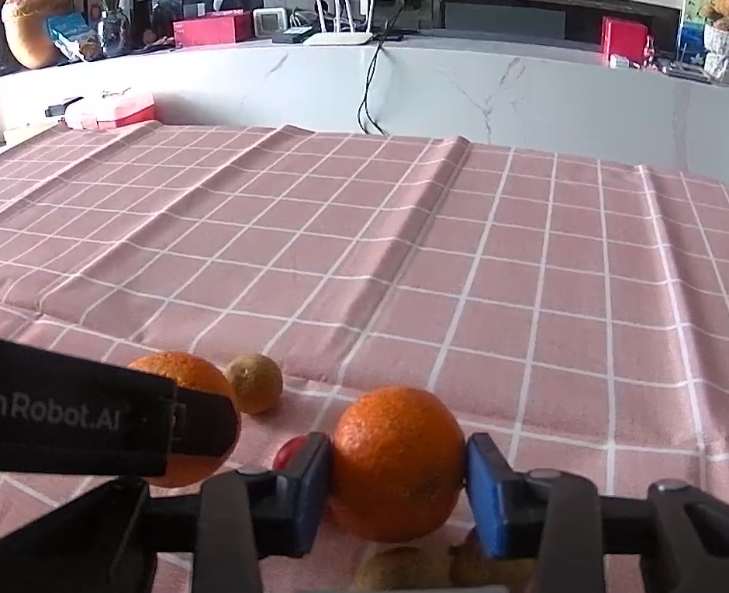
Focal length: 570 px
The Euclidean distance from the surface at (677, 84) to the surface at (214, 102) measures 142.9 centimetres.
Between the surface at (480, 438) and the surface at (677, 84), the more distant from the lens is the surface at (677, 84).
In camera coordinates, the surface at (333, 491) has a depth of 13.1 centimetres.
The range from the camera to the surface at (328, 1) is 175.3 centimetres.
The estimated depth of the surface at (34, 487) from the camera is 20.1 centimetres.
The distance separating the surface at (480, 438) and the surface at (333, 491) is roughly 3.6 centimetres.
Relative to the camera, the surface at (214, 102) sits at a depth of 181.5 centimetres.
